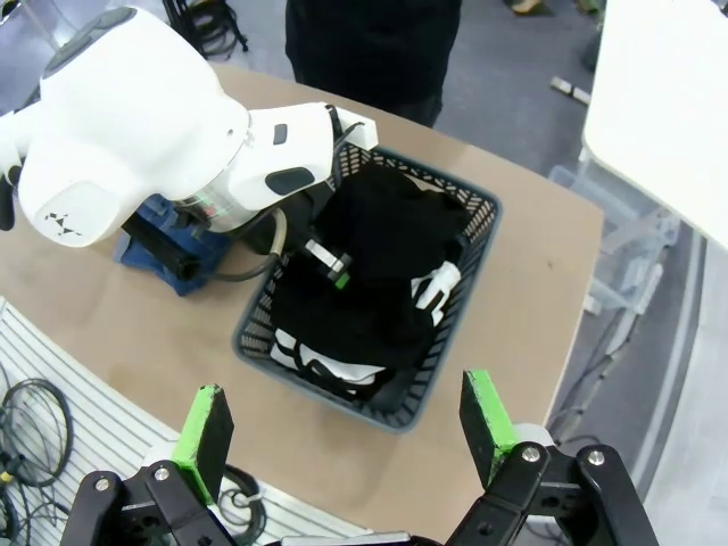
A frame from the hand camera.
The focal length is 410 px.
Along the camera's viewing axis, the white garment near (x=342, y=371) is 0.448 meters out.
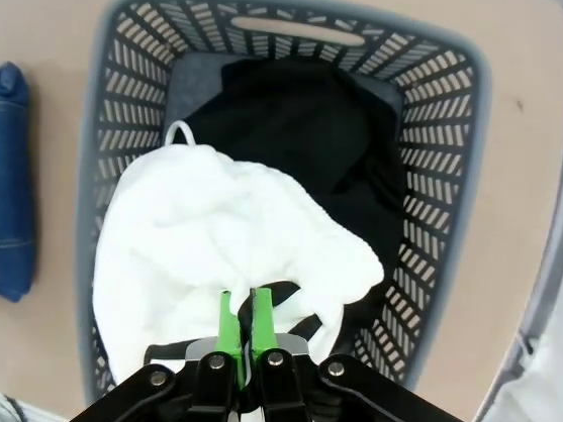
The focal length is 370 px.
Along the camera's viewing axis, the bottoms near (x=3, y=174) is 0.251 meters out.
